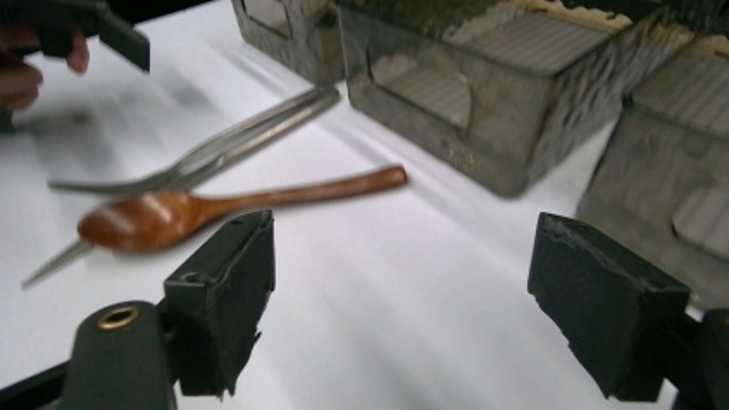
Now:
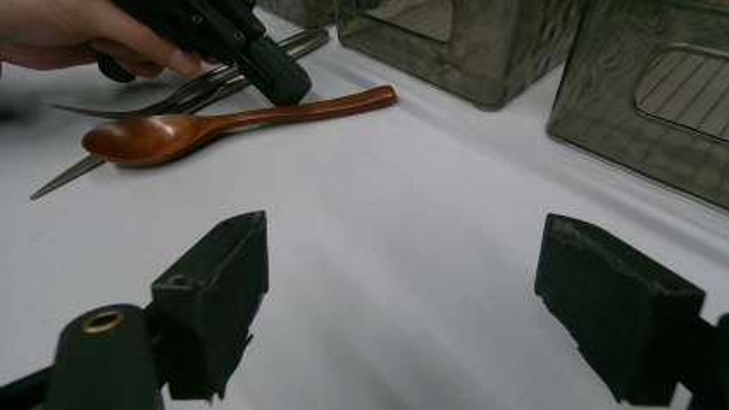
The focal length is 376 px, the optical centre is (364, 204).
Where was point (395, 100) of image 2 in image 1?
[406, 182]
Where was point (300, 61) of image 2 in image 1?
[308, 125]
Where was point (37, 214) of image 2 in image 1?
[31, 306]
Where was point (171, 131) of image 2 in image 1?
[170, 213]
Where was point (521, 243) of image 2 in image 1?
[543, 381]
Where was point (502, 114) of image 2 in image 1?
[522, 205]
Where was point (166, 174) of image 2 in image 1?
[163, 263]
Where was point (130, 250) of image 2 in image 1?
hidden
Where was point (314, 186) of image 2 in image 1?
[317, 289]
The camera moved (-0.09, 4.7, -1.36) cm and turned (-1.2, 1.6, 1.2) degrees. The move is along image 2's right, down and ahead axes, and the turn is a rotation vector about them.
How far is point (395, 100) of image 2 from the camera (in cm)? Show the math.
Match in image 1: (406, 182)
Lens distortion: small
With the camera's turn undone = (406, 182) rotated by (1.2, -1.6, -1.2) degrees = (395, 173)
Parallax in y = 173 - 100 = 73 px
Pixels from centre = 173 - 204 = -31 px
Depth = (focal length * move down - pixels from centre * move ahead) / parallax = (376 * 4.7 - (-31) * (-1.36)) / 73 = (1767.2 - 42.16) / 73 = 1725.04 / 73 = 23.6 cm
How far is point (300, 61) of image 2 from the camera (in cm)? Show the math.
Match in image 1: (308, 125)
Lens distortion: small
With the camera's turn undone = (308, 125) rotated by (1.2, -1.6, -1.2) degrees = (295, 118)
Parallax in y = 118 - 61 = 57 px
Pixels from centre = 118 - 204 = -86 px
Depth = (focal length * move down - pixels from centre * move ahead) / parallax = (376 * 4.7 - (-86) * (-1.36)) / 57 = (1767.2 - 116.96) / 57 = 1650.24 / 57 = 29.0 cm
